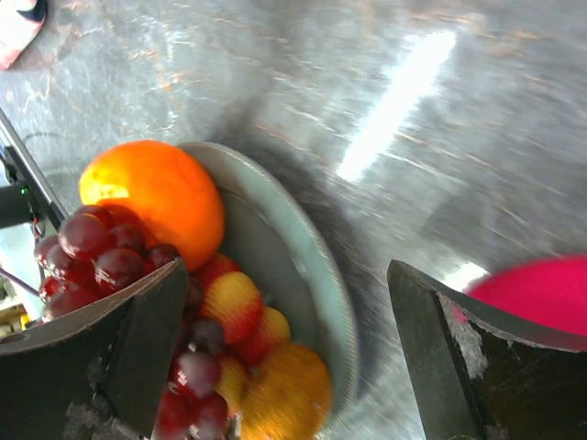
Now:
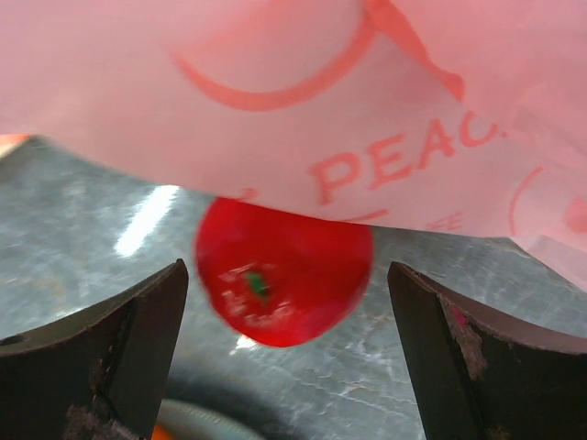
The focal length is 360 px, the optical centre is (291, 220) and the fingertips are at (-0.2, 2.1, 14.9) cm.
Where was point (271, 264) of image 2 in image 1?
out of view
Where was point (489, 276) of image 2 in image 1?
out of view
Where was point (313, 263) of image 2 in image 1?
out of view
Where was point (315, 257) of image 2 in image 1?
out of view
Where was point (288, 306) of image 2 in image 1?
out of view
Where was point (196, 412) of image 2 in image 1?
[228, 151]
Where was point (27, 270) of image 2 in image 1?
[141, 44]
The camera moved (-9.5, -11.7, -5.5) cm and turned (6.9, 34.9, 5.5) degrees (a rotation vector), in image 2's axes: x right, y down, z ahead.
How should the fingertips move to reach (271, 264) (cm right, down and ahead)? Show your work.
In image 1: out of view, so can't triangulate
Depth by eye ~ 13.9 cm
Right of the camera = (x - centre x) * depth / focal length = (271 - 291) * 13.9 / 360 = -0.8 cm
Down from the camera = (y - centre y) * depth / focal length = (264 - 220) * 13.9 / 360 = 1.7 cm
From the fingertips = (right, down, depth) - fingertips = (-0.8, 1.7, 13.9) - (-0.2, 2.1, 14.9) = (-0.6, -0.4, -1.0) cm
Between the fingers? maybe
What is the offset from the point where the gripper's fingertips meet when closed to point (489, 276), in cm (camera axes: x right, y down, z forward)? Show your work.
In image 1: out of view, so can't triangulate
Depth by eye ~ 19.1 cm
Right of the camera = (x - centre x) * depth / focal length = (489 - 291) * 19.1 / 360 = 10.5 cm
Down from the camera = (y - centre y) * depth / focal length = (276 - 220) * 19.1 / 360 = 3.0 cm
From the fingertips = (right, down, depth) - fingertips = (10.5, 3.0, 19.1) - (-0.2, 2.1, 14.9) = (10.7, 0.9, 4.2) cm
Between the fingers? no
